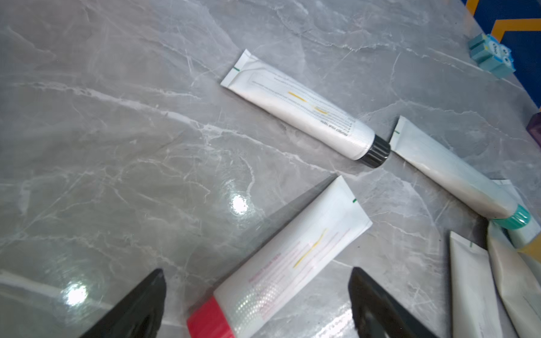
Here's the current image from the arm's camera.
the surface at (158, 229)-to-surface at (390, 141) depth gap - 9.6 centimetres.
the surface at (220, 51)-the surface at (220, 212) closer to camera - The surface at (220, 212).
distance from camera to the surface at (418, 10) - 34.3 centimetres.
the surface at (445, 265) camera depth - 21.8 centimetres.
point-to-point distance the surface at (418, 10)–the surface at (158, 229) - 47.4 centimetres.
sensor-to-surface at (465, 237) distance - 23.8 centimetres.
the surface at (445, 265) distance from the surface at (390, 141) - 12.8 centimetres.
